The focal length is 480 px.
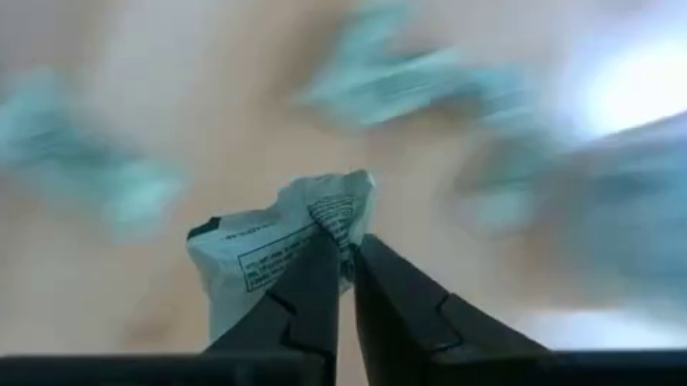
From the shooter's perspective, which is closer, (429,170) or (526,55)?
(429,170)

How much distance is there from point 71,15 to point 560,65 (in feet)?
0.689

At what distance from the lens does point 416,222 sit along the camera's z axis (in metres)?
0.192

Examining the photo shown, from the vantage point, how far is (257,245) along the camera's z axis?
0.107 metres

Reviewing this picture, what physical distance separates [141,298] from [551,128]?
0.586 ft

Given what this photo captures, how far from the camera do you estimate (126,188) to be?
14.2cm

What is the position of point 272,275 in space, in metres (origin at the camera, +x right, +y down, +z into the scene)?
(-0.016, 0.018, 0.106)

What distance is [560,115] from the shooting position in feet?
0.752

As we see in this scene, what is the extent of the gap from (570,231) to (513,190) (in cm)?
3.8

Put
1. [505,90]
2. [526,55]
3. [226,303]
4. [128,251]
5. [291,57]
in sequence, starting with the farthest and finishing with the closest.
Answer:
[526,55] > [505,90] > [291,57] > [128,251] > [226,303]

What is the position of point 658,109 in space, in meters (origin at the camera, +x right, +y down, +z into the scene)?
(0.163, -0.044, 0.257)

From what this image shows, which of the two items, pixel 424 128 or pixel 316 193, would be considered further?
pixel 424 128

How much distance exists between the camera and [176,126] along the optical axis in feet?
0.523

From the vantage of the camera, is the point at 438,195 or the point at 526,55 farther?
the point at 526,55

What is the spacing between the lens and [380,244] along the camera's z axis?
10.0 centimetres

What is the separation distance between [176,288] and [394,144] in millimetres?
98

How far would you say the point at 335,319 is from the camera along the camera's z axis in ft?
0.231

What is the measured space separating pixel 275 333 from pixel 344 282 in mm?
40

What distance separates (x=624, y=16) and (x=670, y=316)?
15.0 centimetres

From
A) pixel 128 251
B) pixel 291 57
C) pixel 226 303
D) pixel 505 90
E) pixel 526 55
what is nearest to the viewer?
pixel 226 303

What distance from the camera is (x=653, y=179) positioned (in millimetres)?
195

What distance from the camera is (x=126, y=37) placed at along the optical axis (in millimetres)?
156

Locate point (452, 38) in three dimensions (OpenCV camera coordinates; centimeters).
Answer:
(4.7, -6.7, 21.0)
